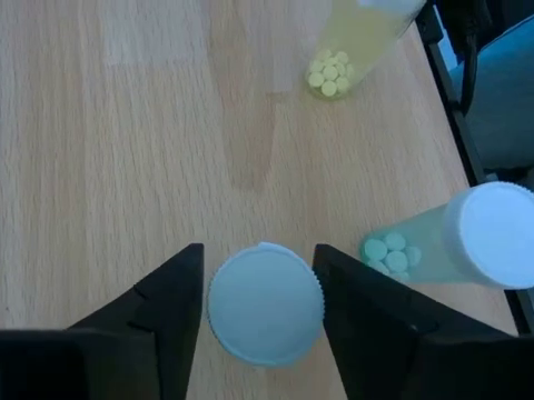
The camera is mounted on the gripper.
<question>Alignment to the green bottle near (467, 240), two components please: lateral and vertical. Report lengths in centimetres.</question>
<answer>4.9 centimetres to the right, 1.7 centimetres up.</answer>
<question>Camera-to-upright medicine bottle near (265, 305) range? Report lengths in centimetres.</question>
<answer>Around 7.8 centimetres.</answer>
